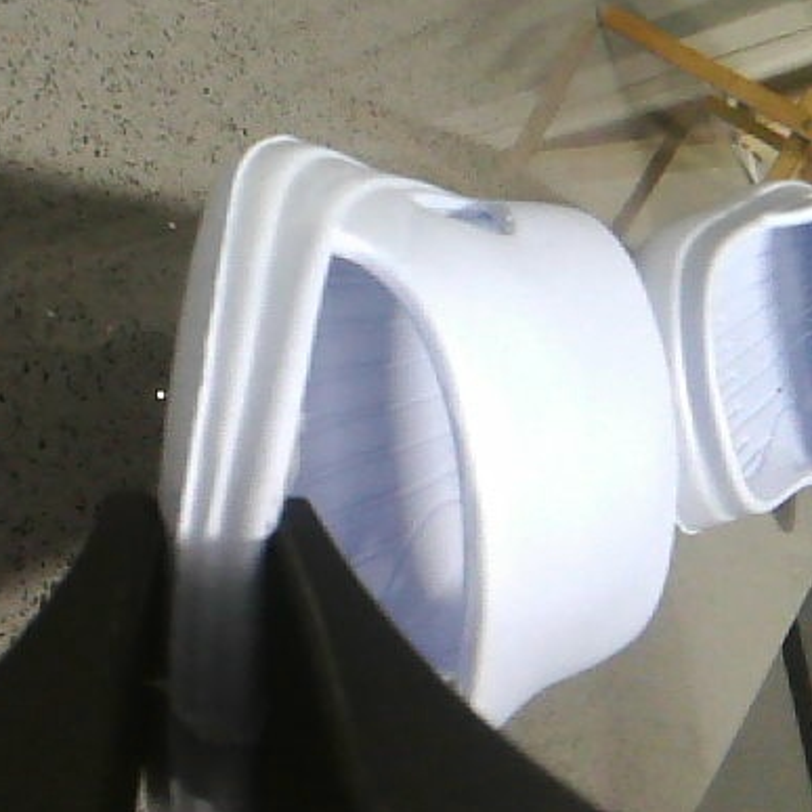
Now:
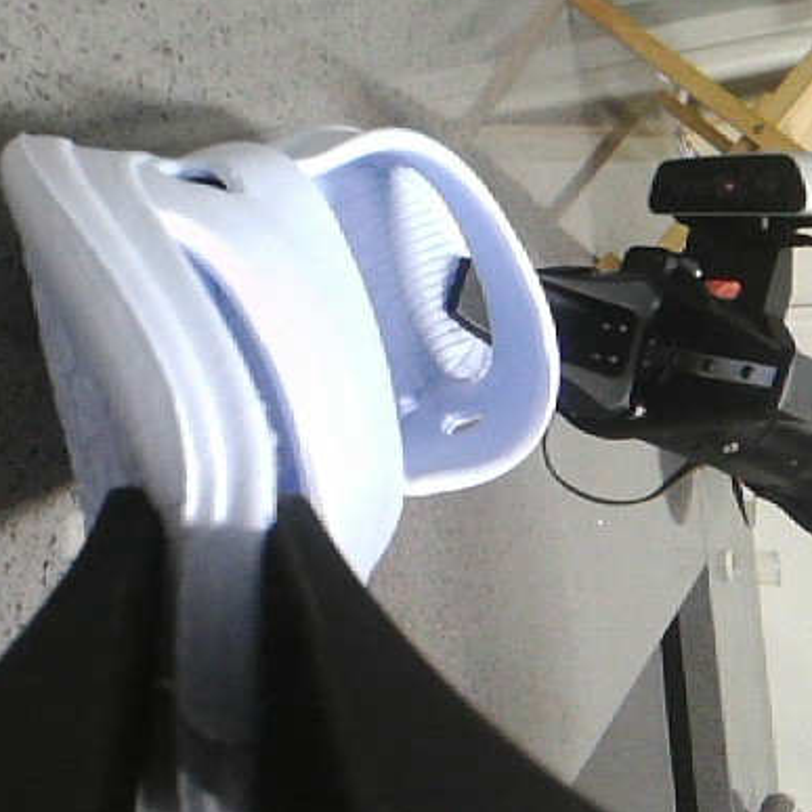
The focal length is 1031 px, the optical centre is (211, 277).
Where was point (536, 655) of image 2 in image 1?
[654, 669]
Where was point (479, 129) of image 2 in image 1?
[529, 157]
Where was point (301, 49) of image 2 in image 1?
[350, 107]
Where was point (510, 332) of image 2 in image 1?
hidden
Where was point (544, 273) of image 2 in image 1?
hidden
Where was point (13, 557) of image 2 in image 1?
hidden
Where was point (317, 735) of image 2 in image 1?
on the gripper
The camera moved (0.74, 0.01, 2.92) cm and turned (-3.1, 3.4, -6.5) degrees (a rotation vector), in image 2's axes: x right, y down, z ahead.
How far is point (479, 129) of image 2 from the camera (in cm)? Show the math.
In image 1: (529, 157)
Lens distortion: small
With the camera's turn undone = (529, 157) rotated by (3.1, -3.4, 6.5) degrees = (480, 136)
Parallax in y = 136 - 129 = 7 px, too small to triangulate
Depth ≈ 64.3 cm
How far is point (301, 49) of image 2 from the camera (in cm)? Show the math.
In image 1: (350, 107)
Lens distortion: small
With the camera's turn undone = (350, 107) rotated by (3.1, -3.4, 6.5) degrees = (311, 64)
Parallax in y = 64 - 49 = 15 px
Pixels from centre = 64 - 277 = -213 px
Depth = (focal length · move down - pixels from centre · move ahead) / parallax = (1031 · 0.01 - (-213) · 2.92) / 15 = (10.31 - (-621.96)) / 15 = 632.27 / 15 = 42.2 cm
